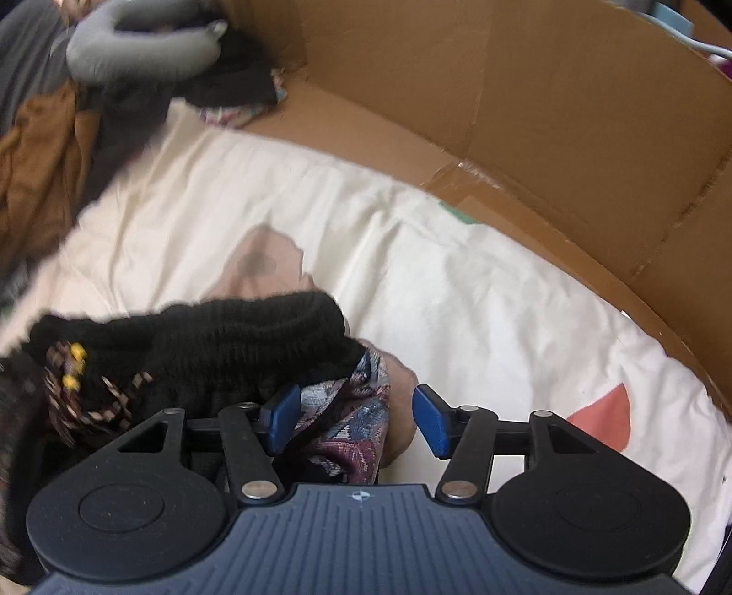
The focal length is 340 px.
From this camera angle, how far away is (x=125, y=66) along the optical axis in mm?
270

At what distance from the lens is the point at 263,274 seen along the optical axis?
247 mm

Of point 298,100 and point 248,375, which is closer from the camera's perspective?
point 248,375

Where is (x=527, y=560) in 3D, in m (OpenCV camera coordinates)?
(0.025, 0.037, 0.036)

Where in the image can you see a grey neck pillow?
(137, 51)

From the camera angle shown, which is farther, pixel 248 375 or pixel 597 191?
pixel 597 191

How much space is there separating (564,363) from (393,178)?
0.21 metres

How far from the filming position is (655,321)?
0.23 meters

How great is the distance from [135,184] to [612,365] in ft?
1.63

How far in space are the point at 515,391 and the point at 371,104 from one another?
37.0 centimetres

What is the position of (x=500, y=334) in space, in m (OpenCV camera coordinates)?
(0.095, 0.016, 0.222)

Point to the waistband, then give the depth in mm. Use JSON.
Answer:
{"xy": [206, 339], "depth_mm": 120}

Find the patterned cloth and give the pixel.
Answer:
(348,435)

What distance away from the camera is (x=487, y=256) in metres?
0.25

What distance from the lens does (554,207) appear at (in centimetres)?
27.1

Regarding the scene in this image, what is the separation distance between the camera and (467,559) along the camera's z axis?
0.04 m

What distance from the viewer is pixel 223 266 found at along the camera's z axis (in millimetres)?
255

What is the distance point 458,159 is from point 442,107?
60 millimetres

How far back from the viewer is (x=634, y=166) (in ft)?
0.57

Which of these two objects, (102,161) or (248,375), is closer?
(248,375)
